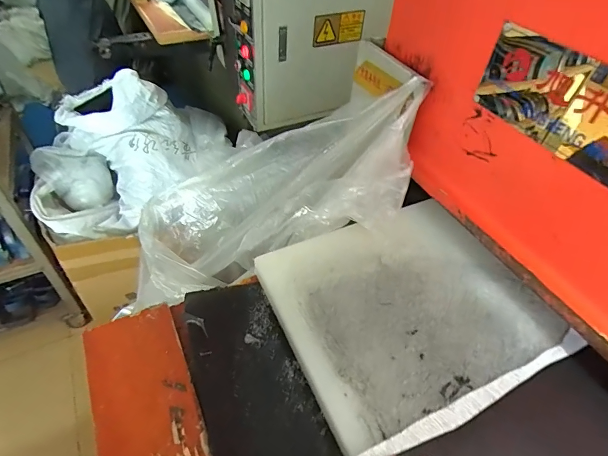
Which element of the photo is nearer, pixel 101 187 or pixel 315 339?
pixel 315 339

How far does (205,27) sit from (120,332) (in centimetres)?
116.1

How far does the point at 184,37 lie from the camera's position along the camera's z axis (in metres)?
1.165

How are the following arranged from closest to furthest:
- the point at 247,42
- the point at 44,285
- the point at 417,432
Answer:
the point at 417,432 → the point at 247,42 → the point at 44,285

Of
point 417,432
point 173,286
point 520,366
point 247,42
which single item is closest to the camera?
point 417,432

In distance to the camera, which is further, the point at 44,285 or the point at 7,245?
the point at 44,285

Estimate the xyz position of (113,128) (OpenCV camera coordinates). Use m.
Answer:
(-0.634, -0.329, 1.239)

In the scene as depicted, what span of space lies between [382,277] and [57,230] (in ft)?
3.414

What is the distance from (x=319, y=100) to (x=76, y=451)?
53.50 inches

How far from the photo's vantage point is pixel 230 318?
51.9 centimetres

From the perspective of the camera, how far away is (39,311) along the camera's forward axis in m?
1.338

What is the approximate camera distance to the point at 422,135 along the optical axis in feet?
2.037

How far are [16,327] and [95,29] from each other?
112.7cm

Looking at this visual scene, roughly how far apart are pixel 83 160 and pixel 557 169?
1.283 m

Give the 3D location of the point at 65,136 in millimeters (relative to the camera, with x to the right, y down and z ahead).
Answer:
(-761, -290, 1190)

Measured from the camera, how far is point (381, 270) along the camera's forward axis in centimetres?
56.5

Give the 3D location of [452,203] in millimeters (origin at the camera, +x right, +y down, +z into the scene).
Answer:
(235, -39, 589)

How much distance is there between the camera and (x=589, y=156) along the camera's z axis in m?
0.413

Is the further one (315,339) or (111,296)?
(111,296)

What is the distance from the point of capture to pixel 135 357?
0.458 m

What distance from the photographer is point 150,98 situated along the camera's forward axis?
4.057ft

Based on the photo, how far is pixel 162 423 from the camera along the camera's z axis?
1.380 feet

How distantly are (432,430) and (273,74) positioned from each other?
0.899m
